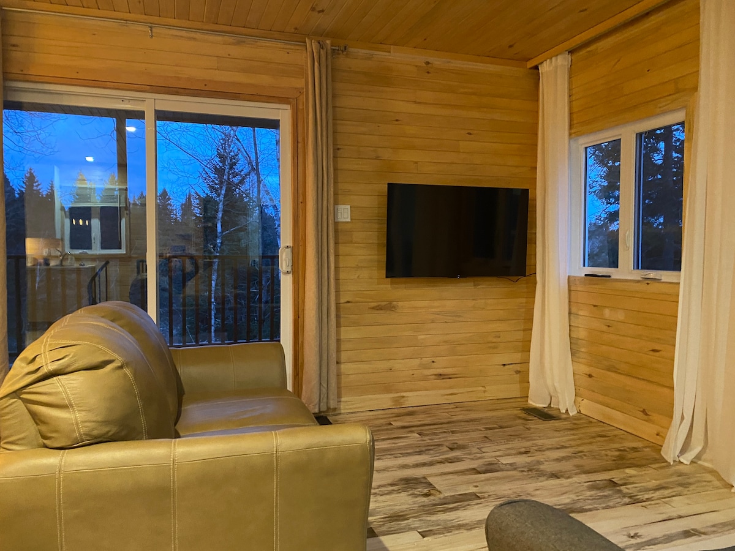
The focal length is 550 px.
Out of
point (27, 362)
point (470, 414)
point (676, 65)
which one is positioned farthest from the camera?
point (470, 414)

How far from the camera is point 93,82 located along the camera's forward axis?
3.53 metres

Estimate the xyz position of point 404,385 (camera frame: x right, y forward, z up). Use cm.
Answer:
(29, 426, -85)

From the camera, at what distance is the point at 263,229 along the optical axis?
157 inches

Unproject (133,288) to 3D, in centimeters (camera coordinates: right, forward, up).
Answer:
(-160, 373, -9)

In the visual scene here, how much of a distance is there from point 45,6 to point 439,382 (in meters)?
3.71

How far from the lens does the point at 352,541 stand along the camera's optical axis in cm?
150

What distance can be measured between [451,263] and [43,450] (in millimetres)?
3253

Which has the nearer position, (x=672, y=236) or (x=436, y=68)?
(x=672, y=236)

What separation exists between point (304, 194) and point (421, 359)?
1.56 m

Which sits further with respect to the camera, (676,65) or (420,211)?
(420,211)

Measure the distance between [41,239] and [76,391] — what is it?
266cm

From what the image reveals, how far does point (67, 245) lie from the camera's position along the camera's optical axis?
3611 millimetres

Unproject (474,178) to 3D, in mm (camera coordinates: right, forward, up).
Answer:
(852, 4371, 774)

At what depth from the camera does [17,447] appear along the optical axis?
1.37 m

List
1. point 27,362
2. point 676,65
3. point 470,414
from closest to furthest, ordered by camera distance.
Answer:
1. point 27,362
2. point 676,65
3. point 470,414

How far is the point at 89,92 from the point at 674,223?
3817mm

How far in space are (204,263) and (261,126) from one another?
107 cm

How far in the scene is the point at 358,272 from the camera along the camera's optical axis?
4113 millimetres

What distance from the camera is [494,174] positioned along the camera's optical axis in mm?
4422

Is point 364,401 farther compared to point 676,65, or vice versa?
point 364,401

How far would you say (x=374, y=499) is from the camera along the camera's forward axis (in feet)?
8.68

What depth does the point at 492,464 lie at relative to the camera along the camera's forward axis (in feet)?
10.1
